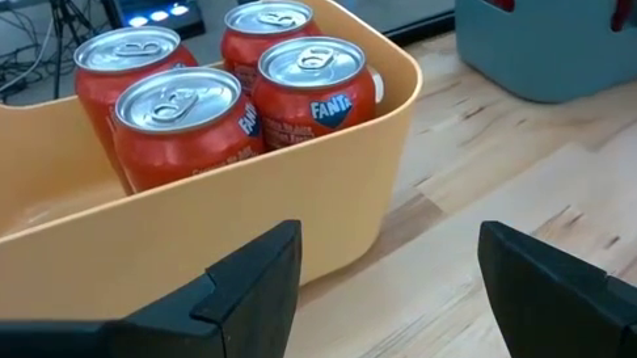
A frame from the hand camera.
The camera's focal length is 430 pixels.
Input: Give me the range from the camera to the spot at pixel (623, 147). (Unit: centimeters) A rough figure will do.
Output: 34cm
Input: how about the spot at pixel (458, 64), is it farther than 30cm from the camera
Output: yes
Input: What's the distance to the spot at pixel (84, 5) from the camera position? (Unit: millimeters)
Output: 2757mm
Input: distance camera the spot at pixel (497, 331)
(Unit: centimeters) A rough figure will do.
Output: 24cm
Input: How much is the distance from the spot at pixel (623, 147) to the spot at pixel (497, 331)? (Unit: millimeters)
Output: 224mm
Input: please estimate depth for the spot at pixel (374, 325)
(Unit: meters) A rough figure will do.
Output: 0.25m
